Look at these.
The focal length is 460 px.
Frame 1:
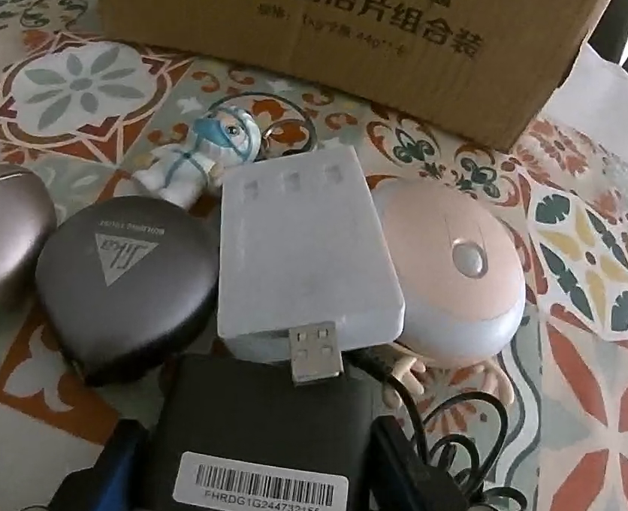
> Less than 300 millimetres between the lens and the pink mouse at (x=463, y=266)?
yep
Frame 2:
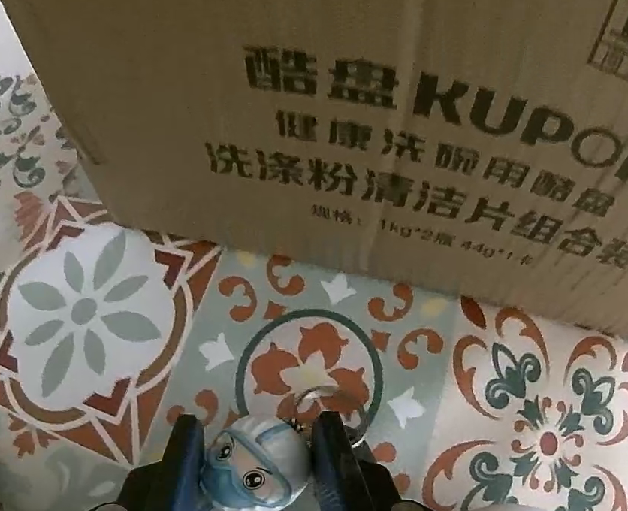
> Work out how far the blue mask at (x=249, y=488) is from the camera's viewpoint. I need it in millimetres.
97 millimetres
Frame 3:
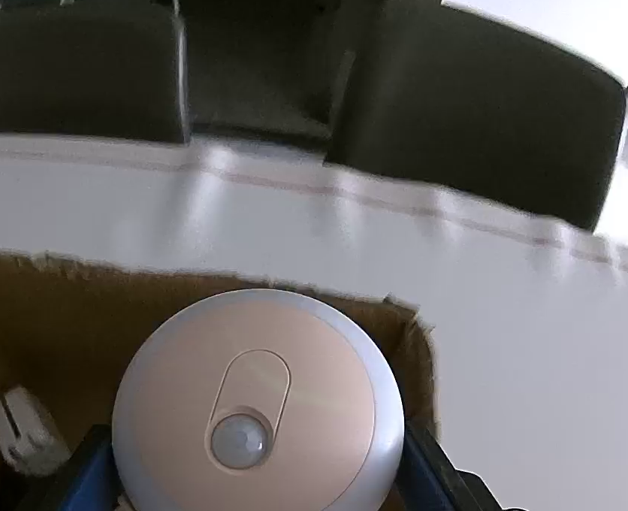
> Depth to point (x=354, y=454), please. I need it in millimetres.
92 millimetres
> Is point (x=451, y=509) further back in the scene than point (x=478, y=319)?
nope
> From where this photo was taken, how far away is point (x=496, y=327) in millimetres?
355 millimetres
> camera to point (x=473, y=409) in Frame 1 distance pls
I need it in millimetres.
148 millimetres
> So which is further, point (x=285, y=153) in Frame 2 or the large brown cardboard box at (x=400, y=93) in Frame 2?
point (x=285, y=153) in Frame 2
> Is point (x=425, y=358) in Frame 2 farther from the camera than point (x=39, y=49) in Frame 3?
nope
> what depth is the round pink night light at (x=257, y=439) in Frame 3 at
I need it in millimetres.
90 millimetres
